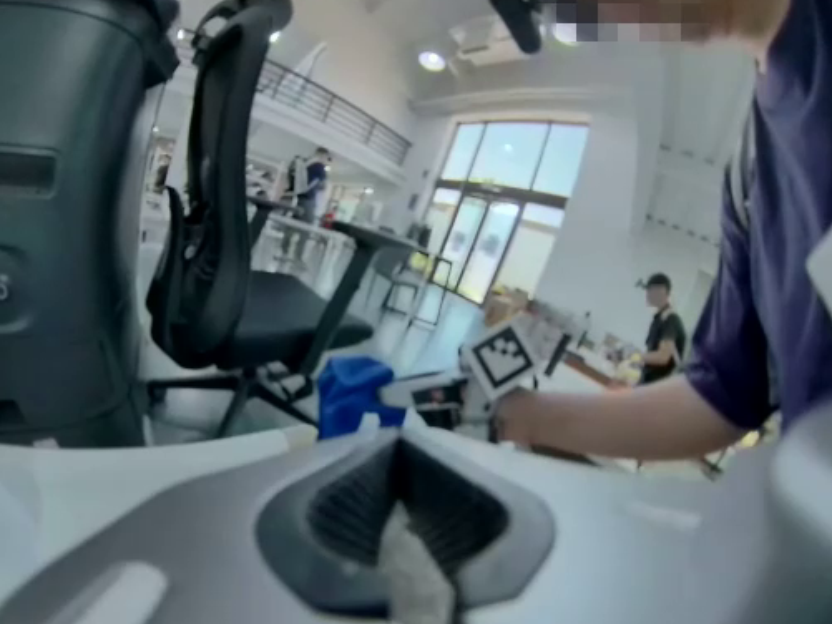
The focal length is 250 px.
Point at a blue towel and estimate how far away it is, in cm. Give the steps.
Pixel: (349, 382)
Edges: (350, 358), (362, 420)
Size in pixels = √((362 - 350)² + (420 - 358)²) = 63 px
Actual size ≈ 8.1 cm
Distance from the camera = focal length × actual size / size in pixels = 250 × 8.1 / 63 = 32.1 cm
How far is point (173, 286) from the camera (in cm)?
41.6
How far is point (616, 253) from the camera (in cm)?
300.3
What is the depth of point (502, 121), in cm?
446.6
